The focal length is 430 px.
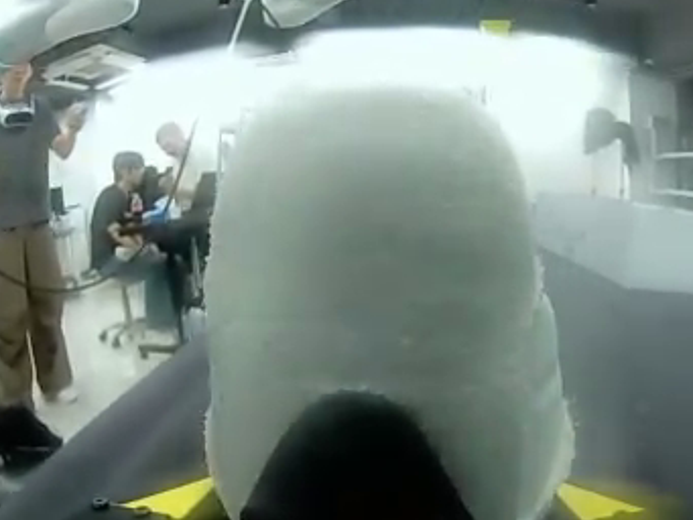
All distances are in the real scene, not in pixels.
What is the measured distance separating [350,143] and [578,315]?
32.6cm

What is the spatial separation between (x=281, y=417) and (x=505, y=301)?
45 mm

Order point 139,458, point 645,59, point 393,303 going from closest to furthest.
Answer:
1. point 393,303
2. point 139,458
3. point 645,59

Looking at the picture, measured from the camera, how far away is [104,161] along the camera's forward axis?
4.584 meters

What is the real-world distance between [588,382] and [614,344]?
77mm

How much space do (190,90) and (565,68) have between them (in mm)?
4156

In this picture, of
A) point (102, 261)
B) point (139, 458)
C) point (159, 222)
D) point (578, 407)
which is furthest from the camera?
point (102, 261)

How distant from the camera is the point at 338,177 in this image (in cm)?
7.0

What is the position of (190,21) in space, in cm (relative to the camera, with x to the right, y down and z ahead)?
(-188.0, -288.9, 430.2)

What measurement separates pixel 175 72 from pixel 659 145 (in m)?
5.639

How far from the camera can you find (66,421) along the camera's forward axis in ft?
4.986

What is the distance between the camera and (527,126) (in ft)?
13.863

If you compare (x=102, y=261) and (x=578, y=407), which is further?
(x=102, y=261)

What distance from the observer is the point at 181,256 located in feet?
7.684

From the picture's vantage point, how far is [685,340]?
254 millimetres

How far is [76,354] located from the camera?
2.296 metres

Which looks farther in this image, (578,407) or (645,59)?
(645,59)

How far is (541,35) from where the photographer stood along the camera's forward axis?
4013mm

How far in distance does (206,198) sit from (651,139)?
15.504 feet

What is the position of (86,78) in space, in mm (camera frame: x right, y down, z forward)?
(-3112, -2300, 4138)

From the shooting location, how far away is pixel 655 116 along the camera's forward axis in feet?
12.866

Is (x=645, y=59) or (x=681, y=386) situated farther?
(x=645, y=59)

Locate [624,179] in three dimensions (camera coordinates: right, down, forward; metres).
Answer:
(3.111, -1.055, 4.119)
